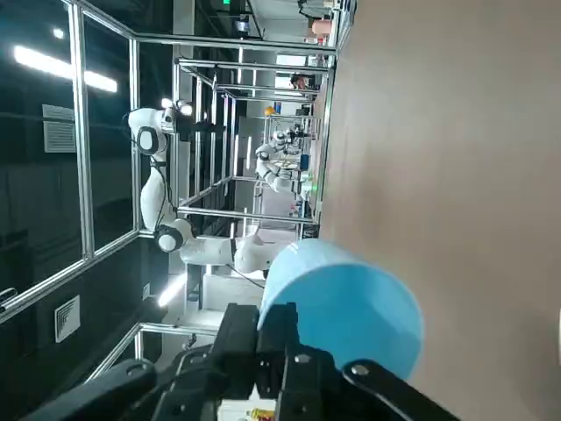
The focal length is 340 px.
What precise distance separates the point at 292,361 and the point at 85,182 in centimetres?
165.2

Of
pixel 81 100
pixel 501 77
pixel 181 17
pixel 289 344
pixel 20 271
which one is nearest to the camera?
pixel 289 344

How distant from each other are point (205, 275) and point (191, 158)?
5.985 ft

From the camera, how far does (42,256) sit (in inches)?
117.63

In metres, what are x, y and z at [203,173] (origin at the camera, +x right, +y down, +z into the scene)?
(-1.227, -0.632, 5.241)

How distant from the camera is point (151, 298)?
4.494 m

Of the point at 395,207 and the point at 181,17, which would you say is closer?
the point at 395,207

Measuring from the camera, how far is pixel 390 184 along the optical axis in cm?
61.1

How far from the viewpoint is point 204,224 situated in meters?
5.974

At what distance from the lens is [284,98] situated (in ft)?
16.250

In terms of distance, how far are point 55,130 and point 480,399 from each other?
11.803 ft

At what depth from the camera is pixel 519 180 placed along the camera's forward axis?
256mm

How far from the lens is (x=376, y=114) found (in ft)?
2.554

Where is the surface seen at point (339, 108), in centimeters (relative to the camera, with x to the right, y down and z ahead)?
(26.1, -48.9, 156.6)

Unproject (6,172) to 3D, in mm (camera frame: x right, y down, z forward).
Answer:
(-2160, -326, 2624)

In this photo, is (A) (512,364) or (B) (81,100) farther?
(B) (81,100)

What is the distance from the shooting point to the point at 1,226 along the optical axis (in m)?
2.619

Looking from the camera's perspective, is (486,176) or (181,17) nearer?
(486,176)

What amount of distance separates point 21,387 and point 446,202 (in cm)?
373.2

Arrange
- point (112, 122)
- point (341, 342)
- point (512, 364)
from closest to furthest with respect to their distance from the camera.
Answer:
1. point (341, 342)
2. point (512, 364)
3. point (112, 122)

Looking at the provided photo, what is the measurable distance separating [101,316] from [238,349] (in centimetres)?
422.5

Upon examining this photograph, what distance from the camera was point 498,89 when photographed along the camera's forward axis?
29.3 centimetres

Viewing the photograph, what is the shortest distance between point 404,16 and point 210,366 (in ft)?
2.253
